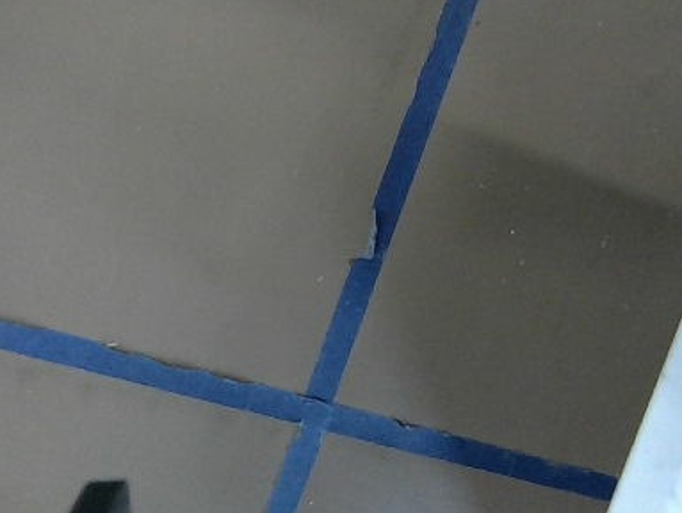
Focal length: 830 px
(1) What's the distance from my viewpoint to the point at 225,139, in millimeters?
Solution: Approximately 249 millimeters.
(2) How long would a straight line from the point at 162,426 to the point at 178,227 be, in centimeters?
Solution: Straight line: 6.6 centimeters.
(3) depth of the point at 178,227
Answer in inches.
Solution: Looks like 9.9 inches.
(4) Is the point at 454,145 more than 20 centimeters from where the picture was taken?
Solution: yes
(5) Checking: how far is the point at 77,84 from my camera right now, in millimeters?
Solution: The depth is 235 millimeters.
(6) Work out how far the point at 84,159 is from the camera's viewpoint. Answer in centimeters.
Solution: I'd estimate 24.1 centimeters.
